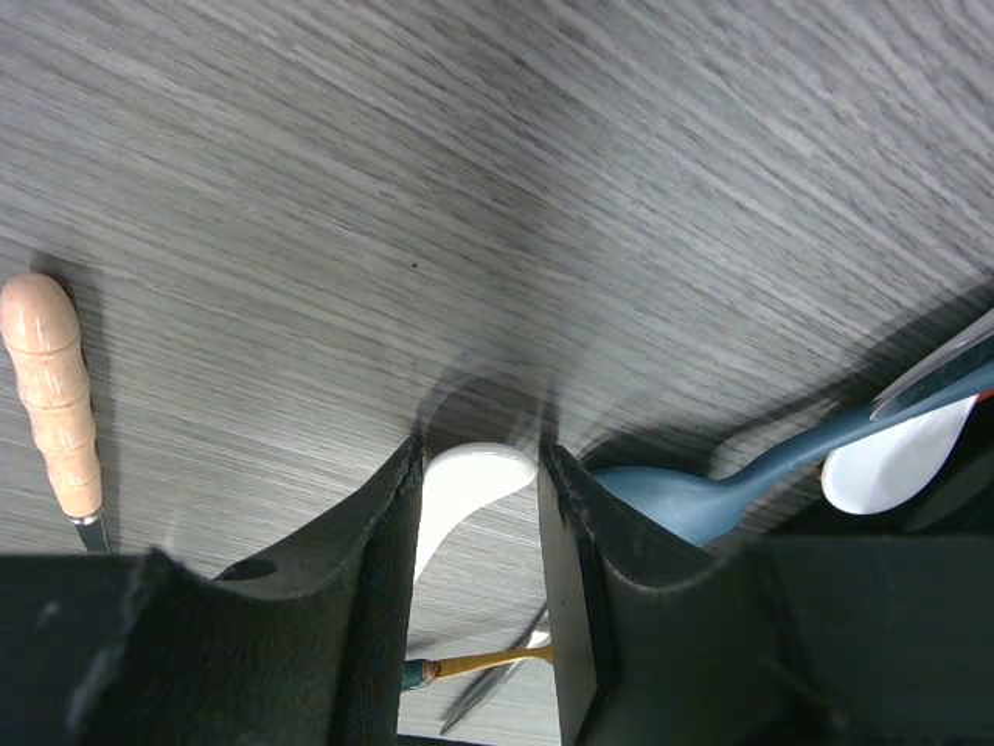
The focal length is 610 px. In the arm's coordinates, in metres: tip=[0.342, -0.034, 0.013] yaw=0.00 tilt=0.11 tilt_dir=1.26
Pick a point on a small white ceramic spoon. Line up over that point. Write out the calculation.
Small white ceramic spoon: at (468, 487)
Going straight down, the gripper lands at: (484, 451)
Offset right in the picture: about -0.004 m
Offset up in the picture: about -0.010 m
Picture right, in the arm's axes = (cos(yaw), sin(yaw)) = (cos(0.00), sin(0.00)) = (1.000, 0.000)
Picture up, in the arm's axes = (-sin(yaw), cos(yaw)) = (0.000, 1.000)
Move = offset right * picture right + offset up * picture up = -0.004 * (1.000, 0.000) + (-0.010) * (0.000, 1.000) = (-0.004, -0.010) m
New position = tip + move = (0.342, -0.034) + (-0.004, -0.010) = (0.338, -0.044) m
Length of the move = sqrt((-0.004)^2 + (-0.010)^2) = 0.011 m
Lined up before moving (within 0.02 m)? 0.011 < 0.02, so yes
